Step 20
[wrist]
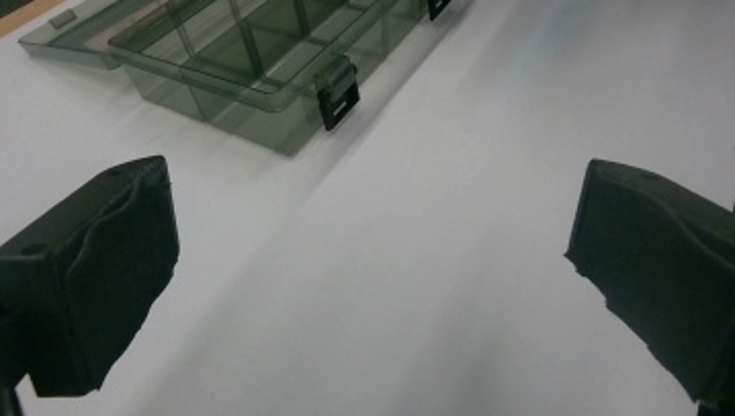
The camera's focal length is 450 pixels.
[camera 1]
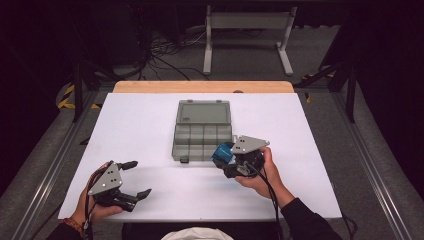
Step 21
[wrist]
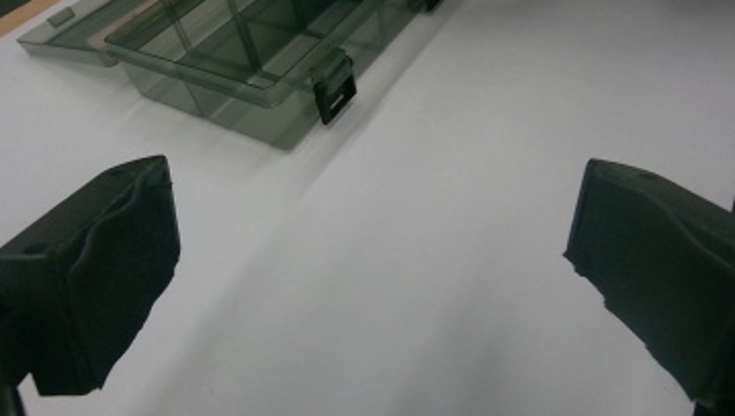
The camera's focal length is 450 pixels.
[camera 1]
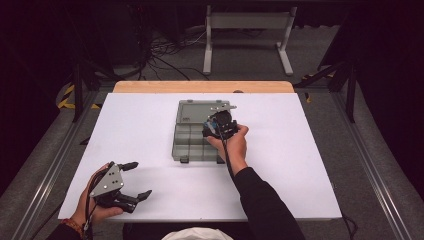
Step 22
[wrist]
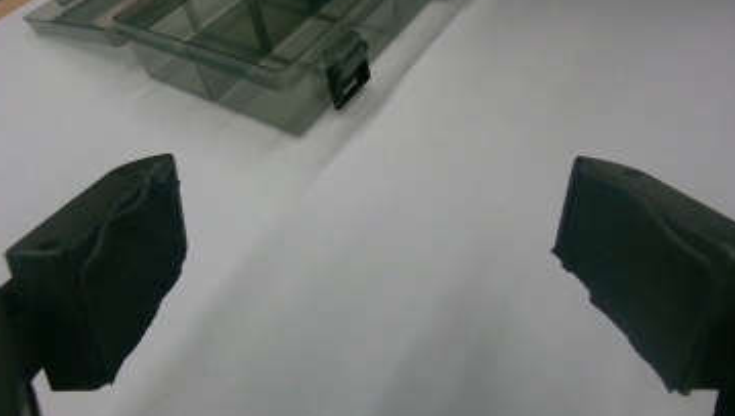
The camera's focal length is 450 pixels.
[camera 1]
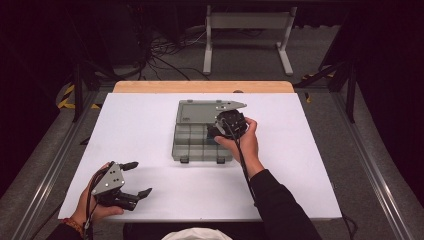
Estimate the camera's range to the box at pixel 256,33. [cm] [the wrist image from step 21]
about 26.0 centimeters
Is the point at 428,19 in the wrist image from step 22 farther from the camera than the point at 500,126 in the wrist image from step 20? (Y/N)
Y
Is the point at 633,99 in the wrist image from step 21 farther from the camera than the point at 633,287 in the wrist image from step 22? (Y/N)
Y
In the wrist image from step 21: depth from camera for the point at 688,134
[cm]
about 20.7 centimeters
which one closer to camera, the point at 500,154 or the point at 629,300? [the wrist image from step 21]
the point at 629,300
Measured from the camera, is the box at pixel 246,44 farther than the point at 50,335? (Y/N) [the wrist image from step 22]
Y
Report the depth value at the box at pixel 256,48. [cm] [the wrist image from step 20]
about 26.1 centimeters
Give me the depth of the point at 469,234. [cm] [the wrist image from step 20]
about 18.9 centimeters
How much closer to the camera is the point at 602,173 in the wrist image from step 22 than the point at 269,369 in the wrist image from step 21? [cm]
7.1 centimeters
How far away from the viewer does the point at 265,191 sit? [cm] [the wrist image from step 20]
about 21.5 centimeters
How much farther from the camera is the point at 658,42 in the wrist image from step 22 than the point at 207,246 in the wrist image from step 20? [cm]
4.2 centimeters
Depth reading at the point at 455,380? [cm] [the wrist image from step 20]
about 15.3 centimeters
